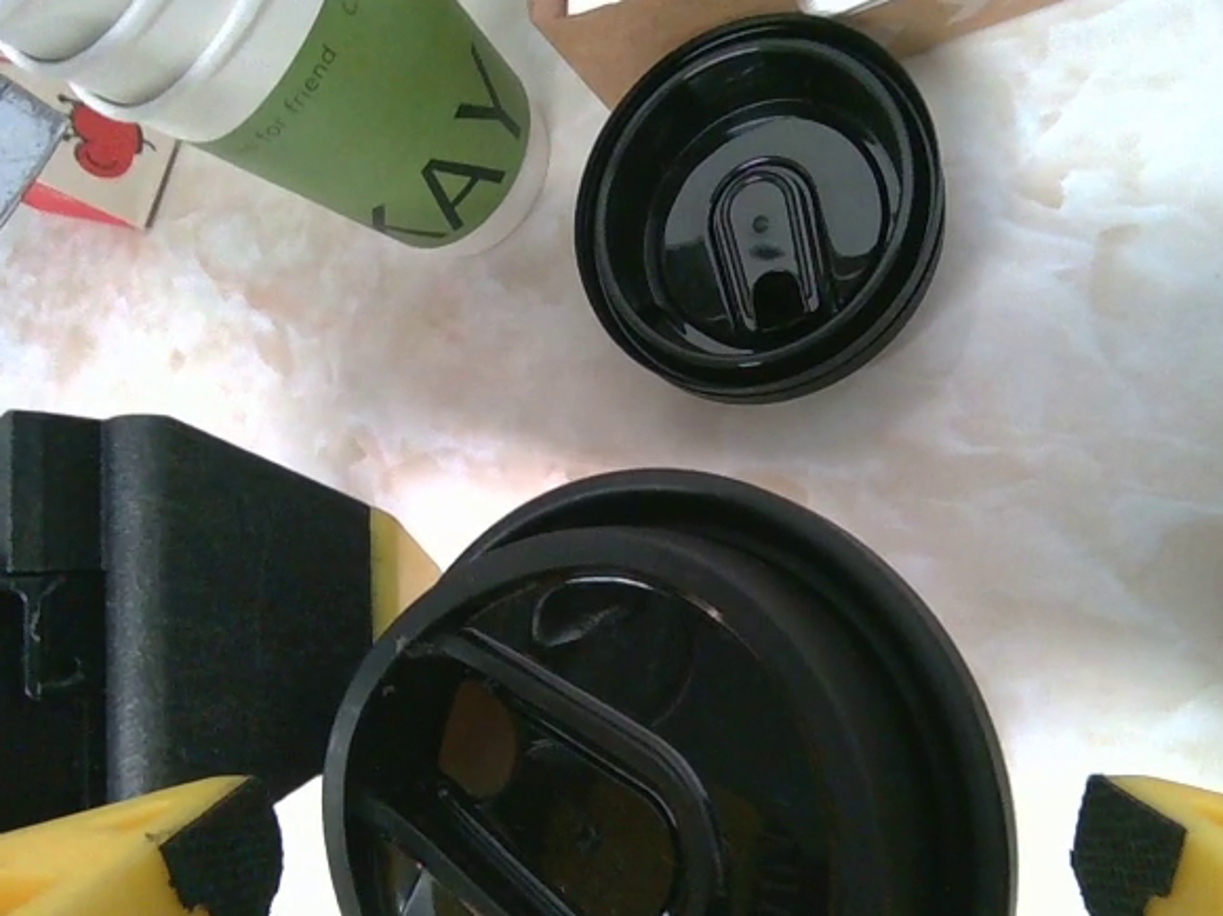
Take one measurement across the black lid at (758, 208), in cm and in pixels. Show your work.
True size ~ 9.1 cm
Edges: (577, 208), (944, 208)
Apparent size = 944 - 577 = 367 px
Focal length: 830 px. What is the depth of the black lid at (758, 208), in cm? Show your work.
Depth = focal length * true size / apparent size = 830 * 9.1 / 367 = 20.6 cm
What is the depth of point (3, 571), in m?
0.104
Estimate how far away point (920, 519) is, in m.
0.200
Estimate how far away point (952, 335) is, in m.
0.204
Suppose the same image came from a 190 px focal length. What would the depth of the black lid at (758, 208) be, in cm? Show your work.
Depth = focal length * true size / apparent size = 190 * 9.1 / 367 = 4.7 cm
